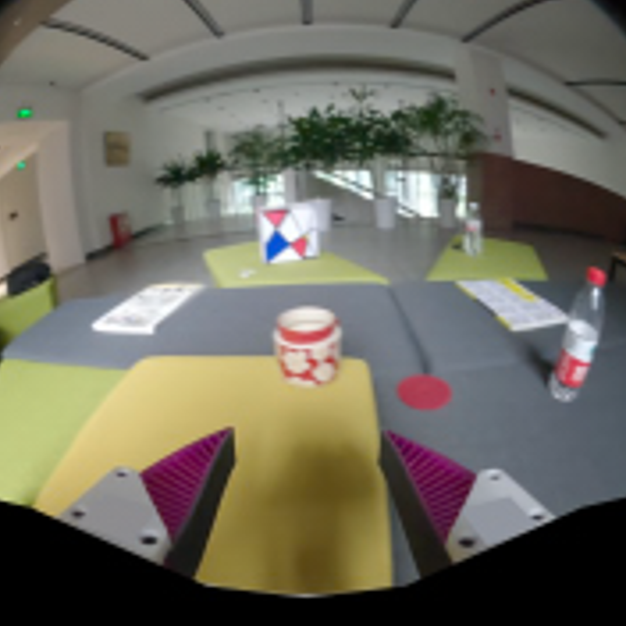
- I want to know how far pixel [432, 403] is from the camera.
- 1.5 feet
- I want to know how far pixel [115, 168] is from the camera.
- 14.0 feet
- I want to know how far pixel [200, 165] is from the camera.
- 18.1 feet
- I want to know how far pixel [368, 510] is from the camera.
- 0.9 feet
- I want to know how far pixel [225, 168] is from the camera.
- 18.8 feet
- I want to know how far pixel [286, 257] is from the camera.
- 3.9 feet
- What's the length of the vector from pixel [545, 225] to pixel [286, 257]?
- 17.4 feet
